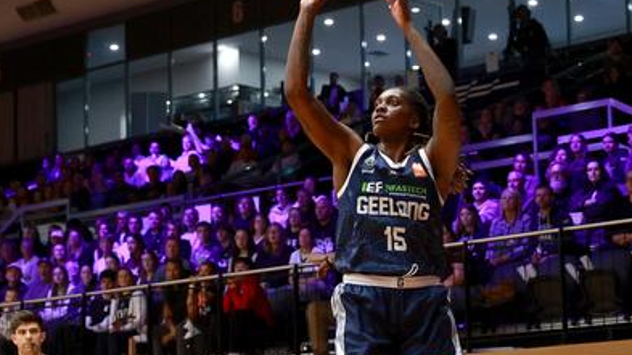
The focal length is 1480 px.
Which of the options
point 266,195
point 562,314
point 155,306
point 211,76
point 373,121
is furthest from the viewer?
point 211,76

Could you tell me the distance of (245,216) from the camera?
16290mm

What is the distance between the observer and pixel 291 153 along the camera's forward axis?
61.8 feet

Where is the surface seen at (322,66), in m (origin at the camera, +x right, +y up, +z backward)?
(0.10, 1.74, -23.22)

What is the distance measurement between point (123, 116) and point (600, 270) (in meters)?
15.7

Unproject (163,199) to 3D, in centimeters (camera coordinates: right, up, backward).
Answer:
(-198, -29, -1924)

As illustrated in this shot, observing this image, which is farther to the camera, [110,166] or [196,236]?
[110,166]

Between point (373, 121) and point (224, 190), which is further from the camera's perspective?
point (224, 190)

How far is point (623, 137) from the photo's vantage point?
1461 cm

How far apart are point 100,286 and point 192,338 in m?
1.92

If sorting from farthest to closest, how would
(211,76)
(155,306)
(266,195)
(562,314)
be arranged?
(211,76), (266,195), (155,306), (562,314)

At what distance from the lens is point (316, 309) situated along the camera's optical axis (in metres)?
13.2

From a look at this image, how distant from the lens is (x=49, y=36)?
27.8m

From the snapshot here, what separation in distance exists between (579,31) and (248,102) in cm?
607

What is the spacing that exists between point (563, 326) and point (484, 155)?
4.56 metres

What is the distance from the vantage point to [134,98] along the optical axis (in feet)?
86.0

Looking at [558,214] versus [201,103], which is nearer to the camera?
[558,214]

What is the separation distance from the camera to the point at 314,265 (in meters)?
13.4

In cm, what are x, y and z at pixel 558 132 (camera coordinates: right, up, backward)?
(257, 48, -1568)

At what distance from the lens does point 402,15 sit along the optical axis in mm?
5375

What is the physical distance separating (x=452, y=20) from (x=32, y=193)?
22.7ft

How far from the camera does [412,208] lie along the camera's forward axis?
5255mm

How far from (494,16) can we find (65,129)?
9.58 meters
